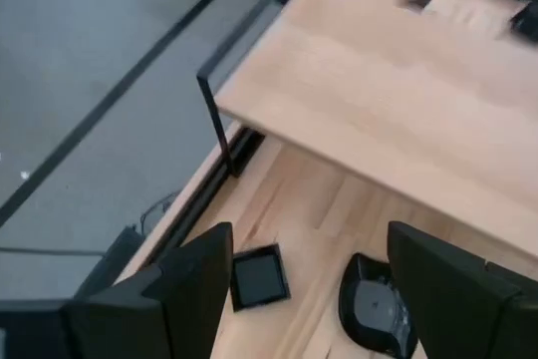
To retreat from the rounded plate at (376,303), should a gripper at the image's centre head left or right in the picture?
left
Gust hitting the rounded plate at (376,303) on its outward-facing side: would it move left or right in the photo?
left
